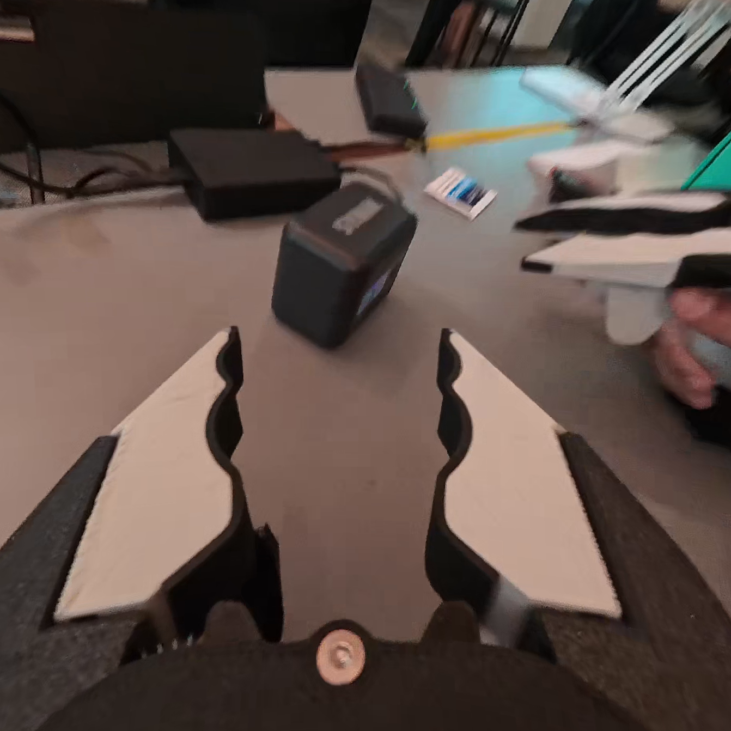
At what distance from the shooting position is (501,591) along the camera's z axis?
6.5 cm

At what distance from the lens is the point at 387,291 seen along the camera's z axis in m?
0.277

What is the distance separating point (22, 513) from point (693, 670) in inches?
7.51

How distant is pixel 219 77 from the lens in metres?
0.378

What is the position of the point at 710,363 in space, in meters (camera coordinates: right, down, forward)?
(0.192, -0.001, 0.255)

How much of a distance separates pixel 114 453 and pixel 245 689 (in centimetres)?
5.3

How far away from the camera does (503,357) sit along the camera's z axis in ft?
0.915

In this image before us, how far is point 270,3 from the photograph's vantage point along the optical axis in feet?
2.850

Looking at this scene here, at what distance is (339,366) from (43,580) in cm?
18.1

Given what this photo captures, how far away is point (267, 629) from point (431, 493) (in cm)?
9.0

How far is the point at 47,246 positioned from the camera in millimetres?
232

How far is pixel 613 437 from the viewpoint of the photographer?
260mm

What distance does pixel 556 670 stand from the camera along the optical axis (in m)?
0.051

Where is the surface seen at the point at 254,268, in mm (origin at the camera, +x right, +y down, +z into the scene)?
(-69, -59, 268)

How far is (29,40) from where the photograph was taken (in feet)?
0.955

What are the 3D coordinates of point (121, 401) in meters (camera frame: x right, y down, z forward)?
(-0.108, 0.016, 0.189)
